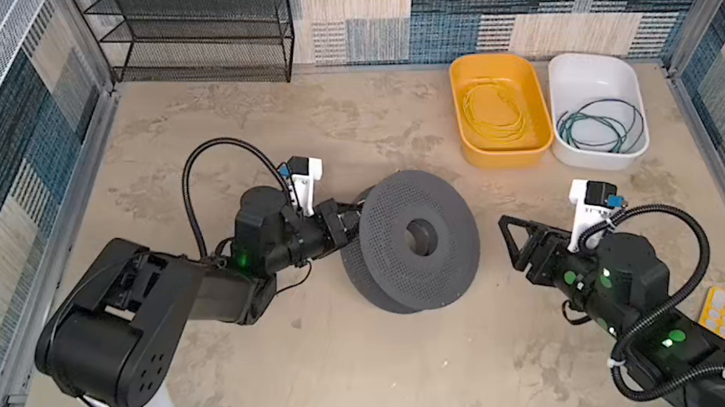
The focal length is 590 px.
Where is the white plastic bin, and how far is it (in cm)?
(599, 103), 114.1 cm
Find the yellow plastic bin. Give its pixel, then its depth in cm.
(500, 112), 115.0 cm
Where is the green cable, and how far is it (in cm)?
(601, 125), 113.1 cm
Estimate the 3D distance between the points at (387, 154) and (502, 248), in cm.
26.3
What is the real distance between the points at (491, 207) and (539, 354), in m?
0.256
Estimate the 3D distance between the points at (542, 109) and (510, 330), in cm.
40.8
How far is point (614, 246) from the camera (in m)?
0.632
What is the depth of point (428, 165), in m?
1.081
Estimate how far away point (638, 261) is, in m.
0.613
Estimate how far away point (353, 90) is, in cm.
121.5
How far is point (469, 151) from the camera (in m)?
1.023
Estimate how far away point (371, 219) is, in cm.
82.3
